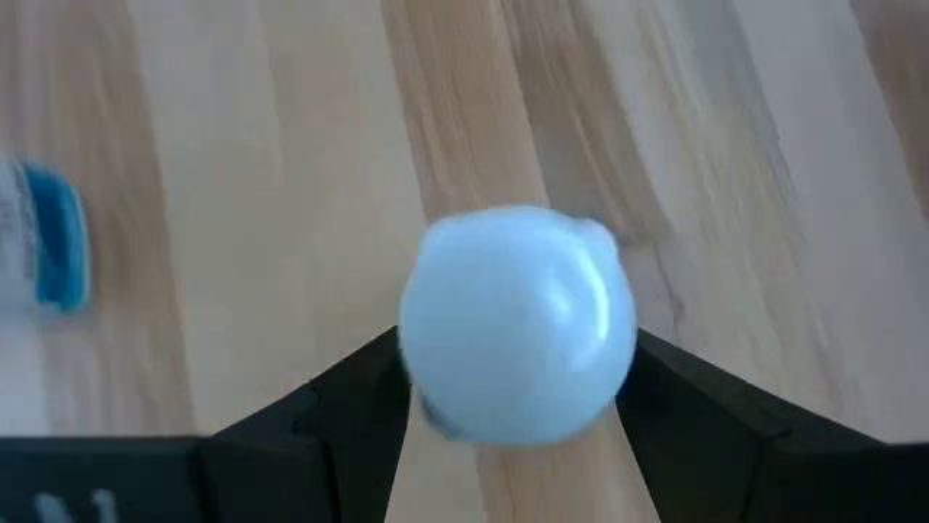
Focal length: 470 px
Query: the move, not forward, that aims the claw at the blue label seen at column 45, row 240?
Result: Left 136 mm / up 14 mm
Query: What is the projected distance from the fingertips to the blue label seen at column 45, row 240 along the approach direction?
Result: 36 mm
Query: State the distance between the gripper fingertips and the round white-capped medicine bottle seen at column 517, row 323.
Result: 36 mm
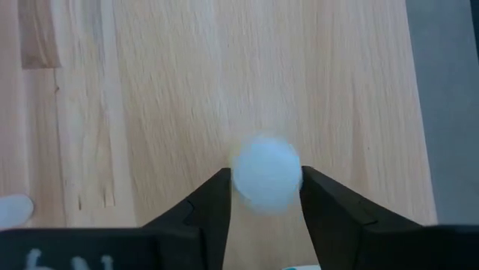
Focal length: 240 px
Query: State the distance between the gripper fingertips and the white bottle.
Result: 21 mm
